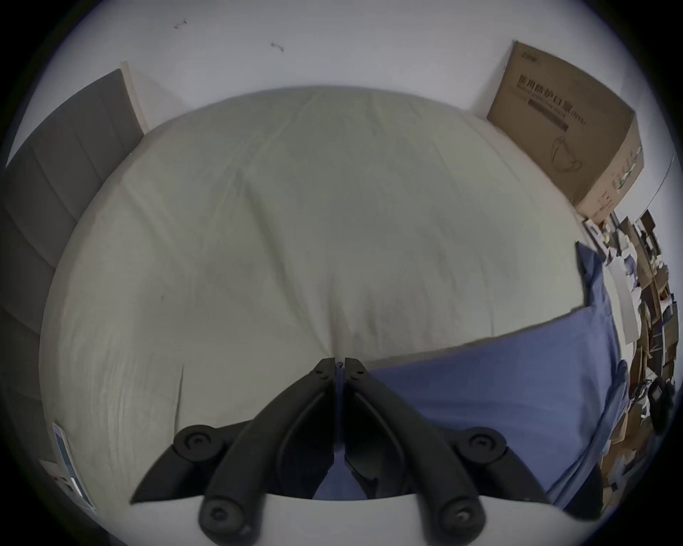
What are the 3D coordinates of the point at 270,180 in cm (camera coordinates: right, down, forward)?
(-8.1, -10.7, 20.5)

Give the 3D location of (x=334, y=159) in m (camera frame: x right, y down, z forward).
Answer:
(-0.009, -0.146, 0.231)

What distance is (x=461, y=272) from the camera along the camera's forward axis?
165mm

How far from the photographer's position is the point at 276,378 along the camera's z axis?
11.7cm

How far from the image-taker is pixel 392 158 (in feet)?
0.799

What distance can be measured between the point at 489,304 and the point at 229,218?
0.260m

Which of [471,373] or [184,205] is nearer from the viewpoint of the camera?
[471,373]

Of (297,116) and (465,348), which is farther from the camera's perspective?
(297,116)

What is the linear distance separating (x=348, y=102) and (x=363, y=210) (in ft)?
1.335

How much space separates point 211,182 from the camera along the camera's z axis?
0.203 meters

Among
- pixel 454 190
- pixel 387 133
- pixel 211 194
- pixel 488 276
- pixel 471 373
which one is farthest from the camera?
pixel 387 133

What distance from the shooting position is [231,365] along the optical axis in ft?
0.384

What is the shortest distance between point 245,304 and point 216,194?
145mm

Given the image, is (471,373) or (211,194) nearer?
(471,373)

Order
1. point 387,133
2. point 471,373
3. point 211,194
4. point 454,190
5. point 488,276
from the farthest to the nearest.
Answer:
point 387,133, point 454,190, point 211,194, point 488,276, point 471,373

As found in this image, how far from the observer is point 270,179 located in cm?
20.5

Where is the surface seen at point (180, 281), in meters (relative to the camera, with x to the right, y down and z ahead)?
(-0.141, 0.007, 0.141)

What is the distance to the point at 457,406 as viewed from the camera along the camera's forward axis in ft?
0.352

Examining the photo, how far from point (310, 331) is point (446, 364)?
102 millimetres

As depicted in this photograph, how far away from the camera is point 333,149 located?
24.5 cm

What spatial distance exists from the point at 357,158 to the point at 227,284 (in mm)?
216

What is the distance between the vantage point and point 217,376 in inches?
4.41

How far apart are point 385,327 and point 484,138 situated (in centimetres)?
61.0
